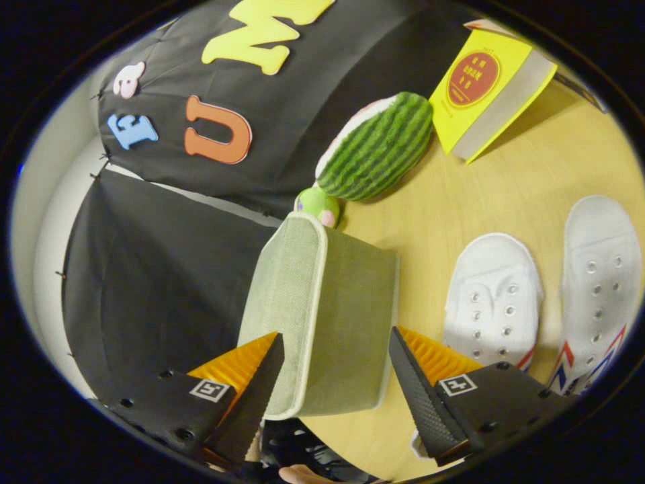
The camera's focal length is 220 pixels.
Prompt: What depth does the camera see the black cloth wall near (166,269) at?
a: 0.885 metres
b: 0.599 metres
c: 1.936 metres
d: 1.309 metres
Response: a

Prompt: Give me the range from the camera to the small lime green toy near (318,204).
a: 0.152 metres
b: 0.540 metres
c: 0.286 metres
Response: b

Prompt: Ranking the watermelon plush near (378,148) and the point at (232,214) by distance from the camera, which comes out farther?
a: the point at (232,214)
b: the watermelon plush near (378,148)
Response: a

Prompt: Compute the depth of the yellow wooden table near (502,195) in camera coordinates.
a: 0.179 metres
b: 0.330 metres
Response: a

Prompt: Which is farther from the spot the photo was taken from, the point at (406,308) or the storage box near (328,302)?
a: the point at (406,308)
b: the storage box near (328,302)
Response: a

Prompt: Measure the straight-line distance from the black cloth wall near (166,269) to the yellow wooden table near (502,195).
a: 0.732 metres
b: 1.248 metres
Response: b

